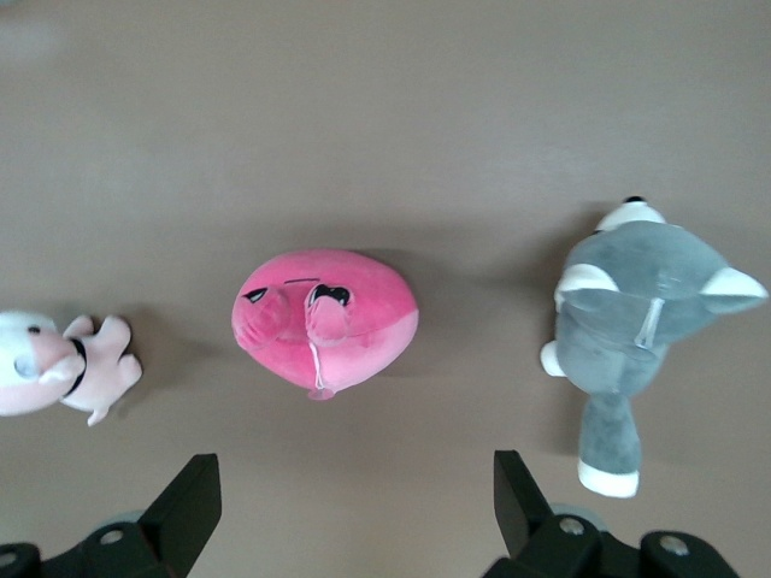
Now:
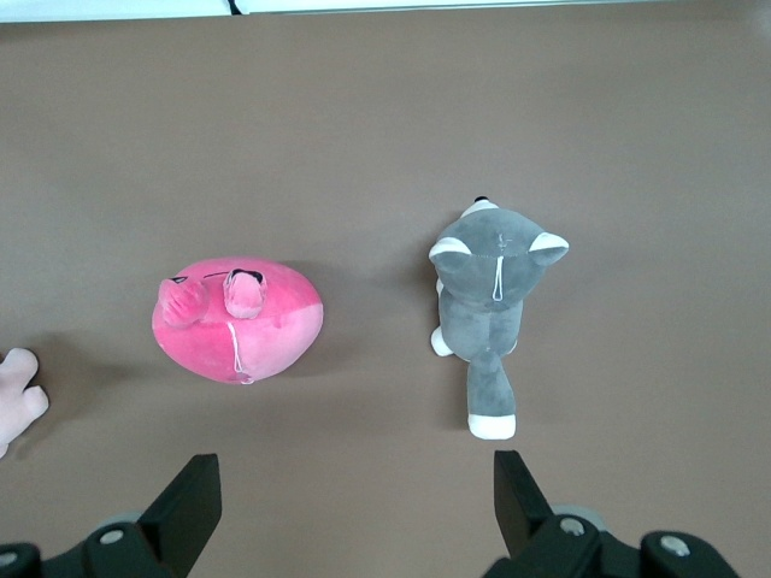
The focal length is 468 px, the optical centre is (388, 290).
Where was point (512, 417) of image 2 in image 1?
[635, 474]
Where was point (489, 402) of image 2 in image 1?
[609, 456]
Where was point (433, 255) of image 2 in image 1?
[565, 291]
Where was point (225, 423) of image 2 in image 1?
[307, 412]
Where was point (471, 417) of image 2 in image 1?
[583, 465]
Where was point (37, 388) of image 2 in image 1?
[131, 357]
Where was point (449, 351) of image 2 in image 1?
[563, 374]
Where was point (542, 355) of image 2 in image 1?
[680, 387]
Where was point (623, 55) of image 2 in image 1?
out of view
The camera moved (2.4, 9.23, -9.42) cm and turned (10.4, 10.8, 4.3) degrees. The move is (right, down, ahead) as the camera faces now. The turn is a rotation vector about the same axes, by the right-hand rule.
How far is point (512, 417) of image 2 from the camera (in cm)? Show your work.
Same point in image 1: (635, 474)
Lens distortion: small
Corrected for the turn = (635, 474) rotated by (-10.4, -10.8, -4.3) degrees = (563, 544)
Parallax in y = 544 - 417 = 127 px
Pixels from centre = 544 - 290 = 254 px
Depth = (focal length * move down - pixels from centre * move ahead) / parallax = (468 * 9.23 - 254 * (-9.42)) / 127 = (4319.64 - (-2392.68)) / 127 = 6712.32 / 127 = 52.9 cm
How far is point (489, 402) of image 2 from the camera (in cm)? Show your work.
Same point in image 1: (609, 456)
Lens distortion: small
Corrected for the turn = (609, 456) rotated by (-10.4, -10.8, -4.3) degrees = (536, 528)
Parallax in y = 528 - 402 = 126 px
Pixels from centre = 528 - 290 = 238 px
Depth = (focal length * move down - pixels from centre * move ahead) / parallax = (468 * 9.23 - 238 * (-9.42)) / 126 = (4319.64 - (-2241.96)) / 126 = 6561.6 / 126 = 52.1 cm
